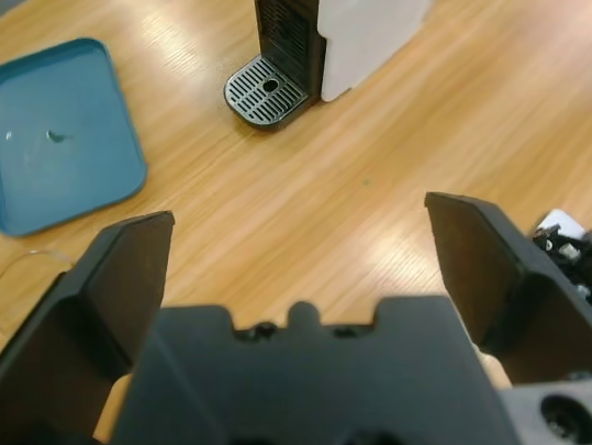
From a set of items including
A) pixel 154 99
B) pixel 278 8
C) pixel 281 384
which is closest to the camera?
pixel 281 384

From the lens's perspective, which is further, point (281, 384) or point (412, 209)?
point (412, 209)

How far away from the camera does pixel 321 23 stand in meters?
0.29

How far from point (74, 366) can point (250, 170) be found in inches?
12.76

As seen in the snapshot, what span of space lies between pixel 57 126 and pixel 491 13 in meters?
0.59

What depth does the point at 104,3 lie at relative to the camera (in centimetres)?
45.7

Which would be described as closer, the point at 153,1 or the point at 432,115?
the point at 432,115

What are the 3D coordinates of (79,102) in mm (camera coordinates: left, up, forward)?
(266, 147, 405)

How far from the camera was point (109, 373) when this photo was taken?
0.270ft

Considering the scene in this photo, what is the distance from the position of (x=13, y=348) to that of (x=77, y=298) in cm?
1.4

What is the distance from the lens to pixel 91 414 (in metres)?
0.07

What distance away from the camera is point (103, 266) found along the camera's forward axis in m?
0.08

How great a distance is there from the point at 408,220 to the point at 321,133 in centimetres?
14.6

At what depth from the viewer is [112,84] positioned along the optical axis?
0.41 metres

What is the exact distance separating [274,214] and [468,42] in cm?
35.8

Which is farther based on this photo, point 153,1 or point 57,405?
point 153,1

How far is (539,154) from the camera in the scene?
39.5cm

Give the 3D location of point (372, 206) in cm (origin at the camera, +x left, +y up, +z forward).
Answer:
(-8.7, 1.8, 37.1)

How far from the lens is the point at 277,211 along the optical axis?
0.37 meters

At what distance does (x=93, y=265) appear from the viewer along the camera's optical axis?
0.256 feet

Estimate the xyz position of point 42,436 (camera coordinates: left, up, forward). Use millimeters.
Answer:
(48, -41, 59)

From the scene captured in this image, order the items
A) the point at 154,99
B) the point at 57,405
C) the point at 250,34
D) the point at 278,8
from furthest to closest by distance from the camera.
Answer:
the point at 250,34, the point at 154,99, the point at 278,8, the point at 57,405

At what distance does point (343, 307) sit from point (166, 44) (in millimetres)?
403
